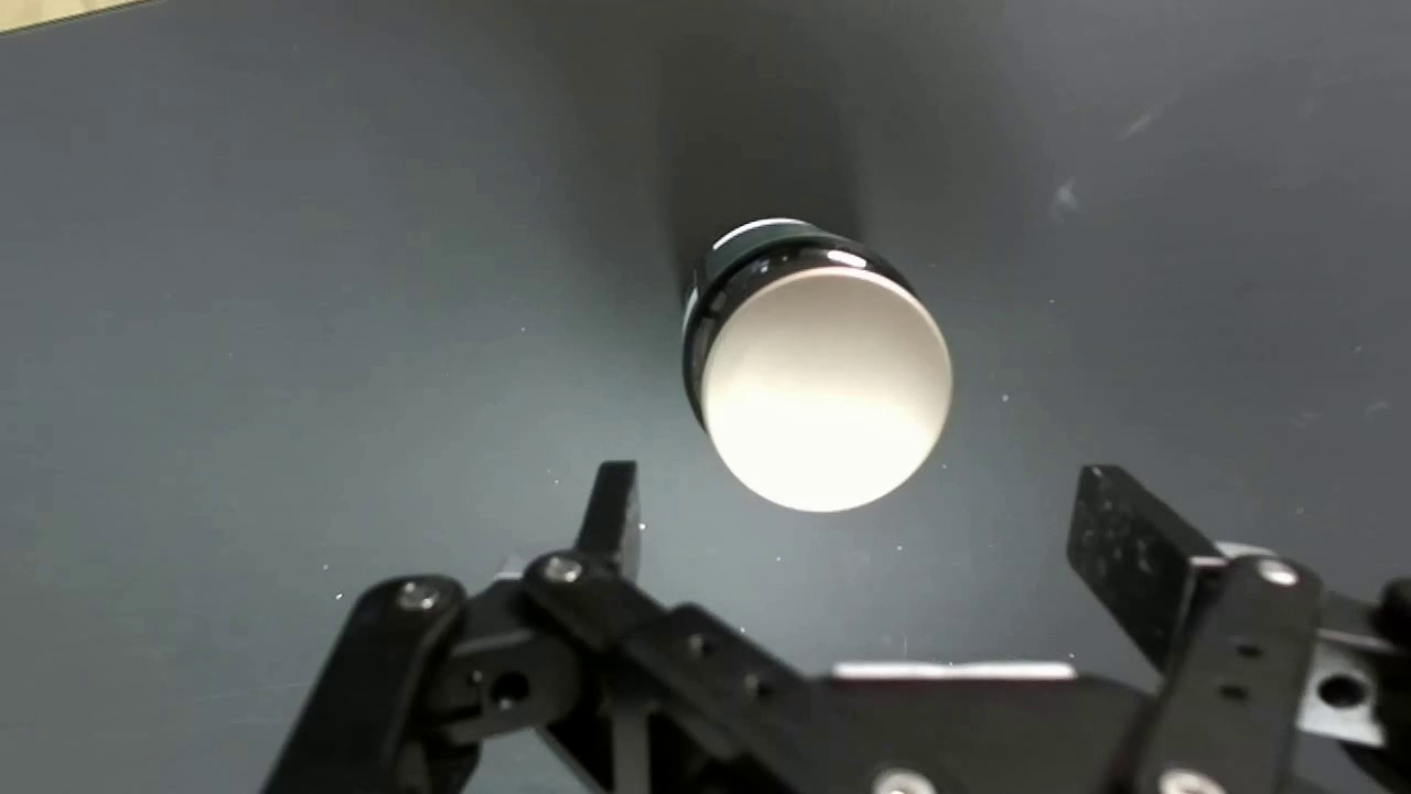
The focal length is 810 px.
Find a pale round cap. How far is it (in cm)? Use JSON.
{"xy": [825, 378], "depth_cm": 17.5}
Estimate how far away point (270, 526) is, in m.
0.309
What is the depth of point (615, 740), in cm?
9.7
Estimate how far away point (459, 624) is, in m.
0.104
